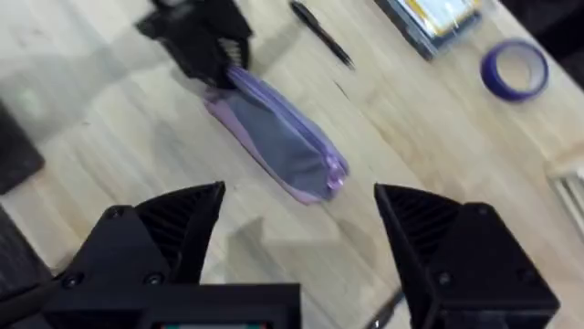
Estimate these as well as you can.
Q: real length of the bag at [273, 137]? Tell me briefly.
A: Roughly 18 cm at its longest.
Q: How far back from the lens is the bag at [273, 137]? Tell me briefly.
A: About 40 cm from the camera.
